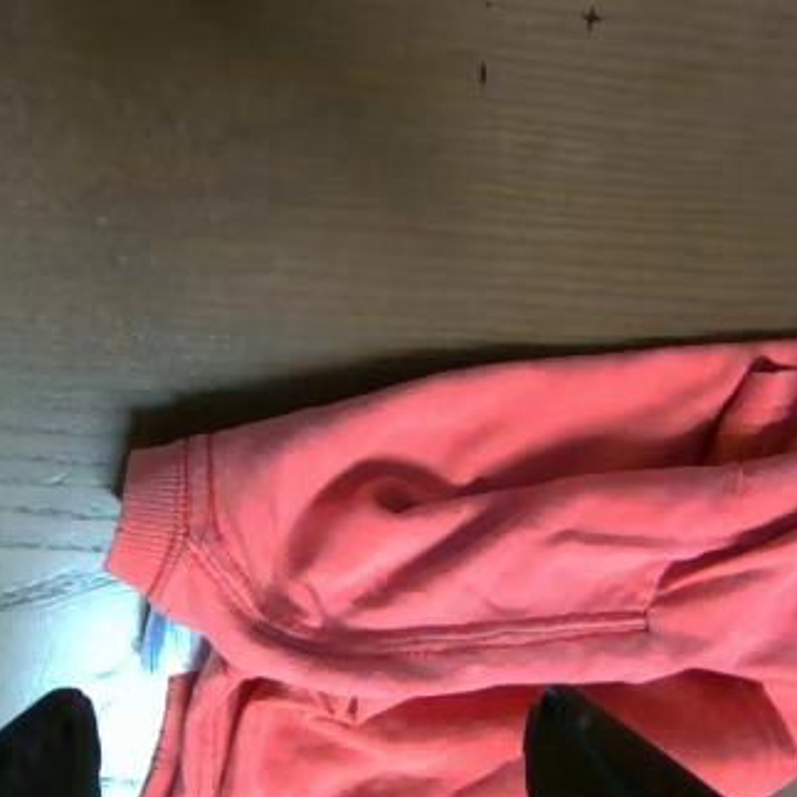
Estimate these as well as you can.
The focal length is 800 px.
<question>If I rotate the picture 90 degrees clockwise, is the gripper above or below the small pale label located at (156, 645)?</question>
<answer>below</answer>
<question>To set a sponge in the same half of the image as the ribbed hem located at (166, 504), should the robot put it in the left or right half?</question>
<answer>left</answer>
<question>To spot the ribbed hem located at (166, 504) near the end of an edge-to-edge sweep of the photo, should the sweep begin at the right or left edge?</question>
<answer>right</answer>
